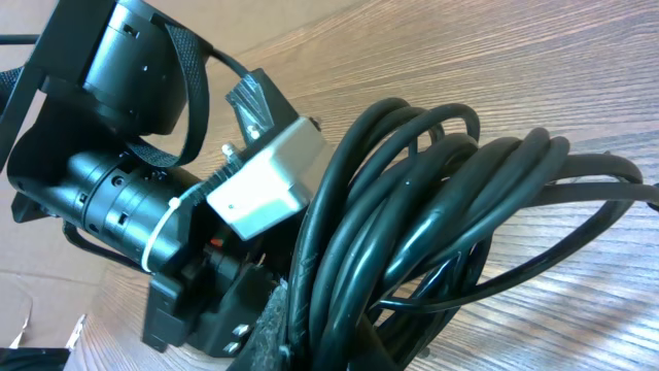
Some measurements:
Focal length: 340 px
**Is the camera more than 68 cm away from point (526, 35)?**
nope

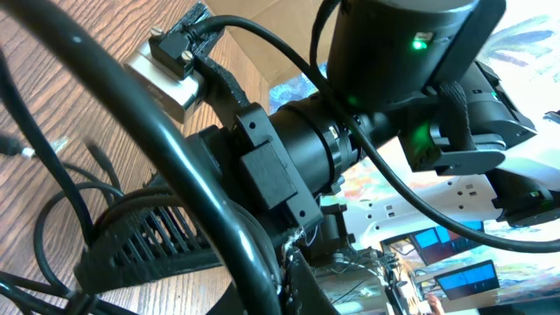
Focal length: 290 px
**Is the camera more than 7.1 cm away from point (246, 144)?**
yep

